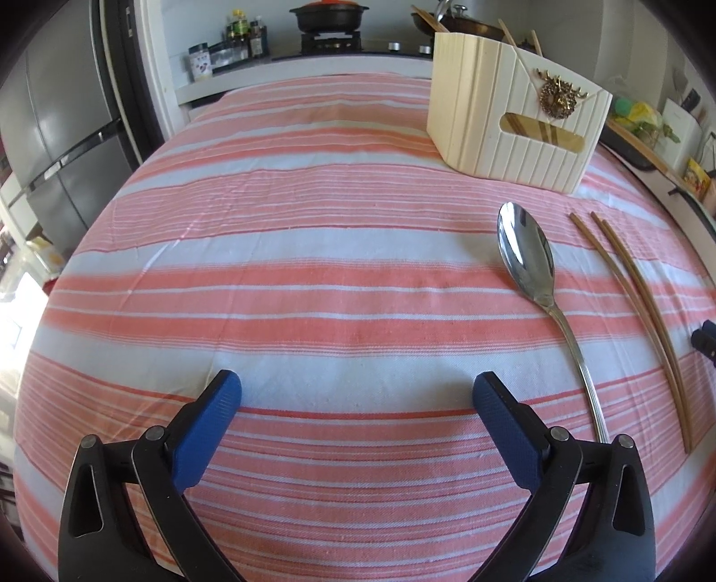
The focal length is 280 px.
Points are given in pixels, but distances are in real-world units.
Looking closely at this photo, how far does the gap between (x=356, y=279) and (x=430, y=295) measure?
38 mm

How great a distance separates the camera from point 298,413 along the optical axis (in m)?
0.10

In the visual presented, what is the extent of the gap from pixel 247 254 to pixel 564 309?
0.621 ft

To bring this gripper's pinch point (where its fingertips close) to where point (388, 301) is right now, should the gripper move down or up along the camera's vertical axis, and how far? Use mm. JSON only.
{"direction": "up", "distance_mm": 33}

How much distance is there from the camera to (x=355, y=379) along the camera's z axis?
0.362 ft

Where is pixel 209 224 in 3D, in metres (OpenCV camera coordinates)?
(-0.103, -0.050, 0.170)

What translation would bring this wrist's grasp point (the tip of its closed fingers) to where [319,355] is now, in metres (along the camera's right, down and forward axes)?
(-0.015, -0.009, -0.014)

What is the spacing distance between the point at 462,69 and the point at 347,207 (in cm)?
14.8

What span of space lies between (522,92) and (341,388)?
233mm

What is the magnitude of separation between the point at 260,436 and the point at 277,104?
1.423 ft

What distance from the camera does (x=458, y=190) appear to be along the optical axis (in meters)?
0.19

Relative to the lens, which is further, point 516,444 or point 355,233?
point 355,233

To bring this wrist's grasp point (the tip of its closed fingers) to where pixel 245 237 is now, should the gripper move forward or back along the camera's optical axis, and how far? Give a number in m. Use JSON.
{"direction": "forward", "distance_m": 0.030}

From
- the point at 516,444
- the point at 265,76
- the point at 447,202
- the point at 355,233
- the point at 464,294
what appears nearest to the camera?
the point at 516,444

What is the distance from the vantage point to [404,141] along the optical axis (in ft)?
0.79

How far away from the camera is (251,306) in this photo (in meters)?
0.13

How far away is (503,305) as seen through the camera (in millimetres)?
131

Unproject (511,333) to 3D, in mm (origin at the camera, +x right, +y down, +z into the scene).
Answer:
(77, 18, 121)

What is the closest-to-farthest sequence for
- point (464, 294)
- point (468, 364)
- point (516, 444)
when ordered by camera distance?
point (516, 444)
point (468, 364)
point (464, 294)

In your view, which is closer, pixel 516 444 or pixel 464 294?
pixel 516 444

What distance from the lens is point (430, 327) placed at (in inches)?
4.90

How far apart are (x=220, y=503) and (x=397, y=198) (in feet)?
0.66

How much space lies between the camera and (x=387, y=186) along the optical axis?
0.625 ft

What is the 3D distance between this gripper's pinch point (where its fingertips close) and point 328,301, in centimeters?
3.5

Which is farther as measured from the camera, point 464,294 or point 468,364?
point 464,294

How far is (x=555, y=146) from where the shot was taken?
0.551ft

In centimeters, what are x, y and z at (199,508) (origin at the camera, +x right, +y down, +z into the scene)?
(-6.3, 8.5, 7.3)
